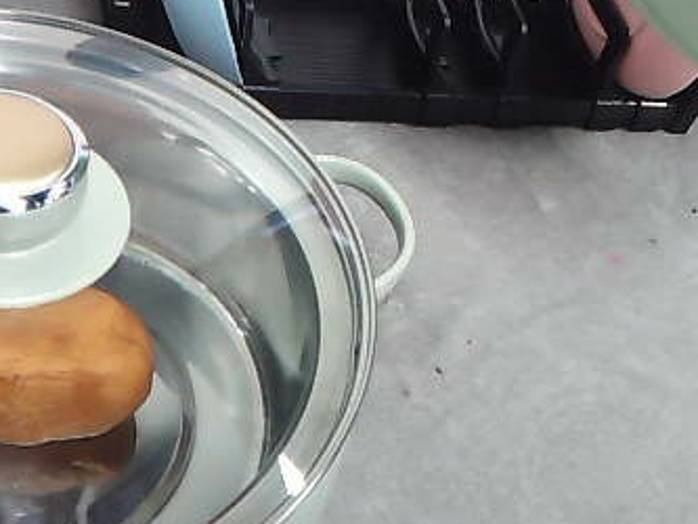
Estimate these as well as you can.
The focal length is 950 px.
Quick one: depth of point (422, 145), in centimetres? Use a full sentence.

Point (422, 145) sits 61.3 centimetres from the camera.

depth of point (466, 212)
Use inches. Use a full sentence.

The camera sees point (466, 212) at a depth of 23.0 inches.

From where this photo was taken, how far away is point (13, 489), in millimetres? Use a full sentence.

The estimated depth of point (13, 489) from the camera is 384 millimetres.

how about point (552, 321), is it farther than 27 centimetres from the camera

yes

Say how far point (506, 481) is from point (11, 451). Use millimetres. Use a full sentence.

The straight-line distance between point (506, 481) and point (11, 451) is 227 millimetres.

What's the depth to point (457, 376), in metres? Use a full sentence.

In this image, the depth of point (457, 376) is roughly 0.503 metres.

